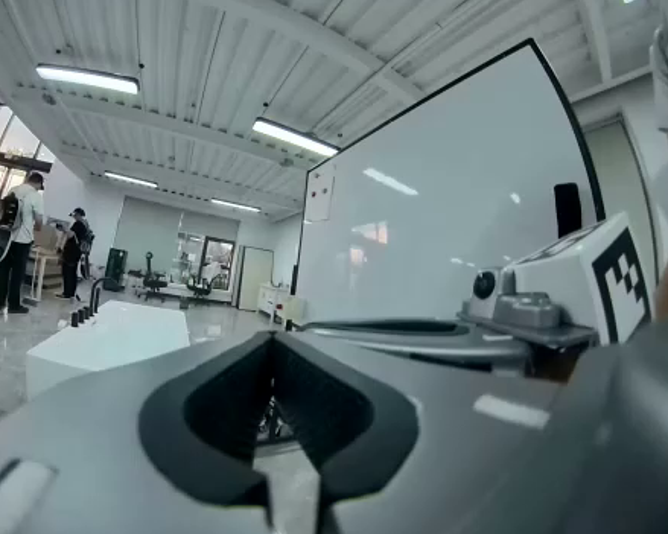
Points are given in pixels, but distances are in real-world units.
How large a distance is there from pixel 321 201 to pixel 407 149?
0.494 m

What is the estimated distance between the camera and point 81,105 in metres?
1.208

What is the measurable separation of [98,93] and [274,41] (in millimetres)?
2279

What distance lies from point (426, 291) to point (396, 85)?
5.808 feet

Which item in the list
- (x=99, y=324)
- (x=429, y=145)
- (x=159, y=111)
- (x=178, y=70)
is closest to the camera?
(x=429, y=145)

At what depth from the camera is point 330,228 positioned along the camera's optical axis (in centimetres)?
103.1

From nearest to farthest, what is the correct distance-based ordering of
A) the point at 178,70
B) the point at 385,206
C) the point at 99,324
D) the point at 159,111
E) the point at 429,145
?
the point at 429,145
the point at 385,206
the point at 99,324
the point at 178,70
the point at 159,111

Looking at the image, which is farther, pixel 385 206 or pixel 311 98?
pixel 311 98

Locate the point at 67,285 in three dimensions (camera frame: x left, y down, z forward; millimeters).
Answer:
(4087, 524, 2146)

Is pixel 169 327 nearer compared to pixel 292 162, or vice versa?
pixel 169 327

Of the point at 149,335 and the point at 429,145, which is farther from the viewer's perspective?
the point at 149,335

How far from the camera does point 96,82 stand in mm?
891

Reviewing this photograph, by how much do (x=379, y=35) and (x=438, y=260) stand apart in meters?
1.753

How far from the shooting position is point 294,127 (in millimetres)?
2368

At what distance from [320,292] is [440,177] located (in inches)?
25.96

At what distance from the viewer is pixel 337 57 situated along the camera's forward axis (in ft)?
4.157

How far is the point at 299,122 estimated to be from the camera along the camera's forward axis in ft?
7.477

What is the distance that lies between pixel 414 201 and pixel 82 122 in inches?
170.62

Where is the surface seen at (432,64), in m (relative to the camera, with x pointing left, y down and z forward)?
(-0.941, -1.612, 1.486)

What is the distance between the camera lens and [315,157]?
10.064 ft

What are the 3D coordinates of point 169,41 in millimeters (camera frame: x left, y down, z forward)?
(1235, -1826, 987)

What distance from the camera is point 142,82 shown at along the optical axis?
52.05 inches

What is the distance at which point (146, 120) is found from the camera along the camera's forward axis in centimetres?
176.5
